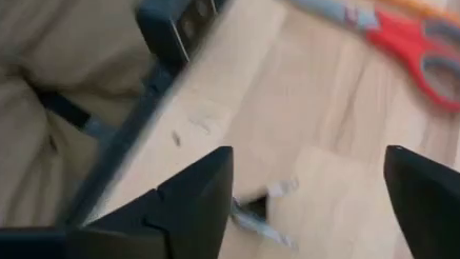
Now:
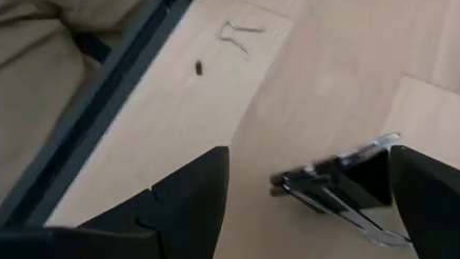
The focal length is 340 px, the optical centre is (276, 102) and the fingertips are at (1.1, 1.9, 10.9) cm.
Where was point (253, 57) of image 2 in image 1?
[211, 134]
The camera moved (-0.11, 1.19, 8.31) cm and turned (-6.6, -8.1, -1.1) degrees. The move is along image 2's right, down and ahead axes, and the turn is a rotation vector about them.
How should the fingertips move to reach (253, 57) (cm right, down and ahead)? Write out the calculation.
Match in image 1: (211, 134)
Lens distortion: small
With the camera's turn undone = (211, 134) rotated by (6.6, 8.1, 1.1) degrees = (260, 94)
Parallax in y = 94 - 57 = 37 px
Pixels from centre = 94 - 102 = -8 px
Depth = (focal length * move down - pixels from centre * move ahead) / parallax = (340 * 1.19 - (-8) * 8.31) / 37 = (404.6 - (-66.48)) / 37 = 471.08 / 37 = 12.7 cm
Right of the camera = (x - centre x) * depth / focal length = (253 - 276) * 12.7 / 340 = -0.9 cm
Down from the camera = (y - centre y) * depth / focal length = (57 - 102) * 12.7 / 340 = -1.7 cm
Offset = (right, down, depth) - fingertips = (-0.9, -1.7, 12.7) - (1.1, 1.9, 10.9) = (-2.0, -3.6, 1.8) cm
Would closing now pinch that exact spot? no
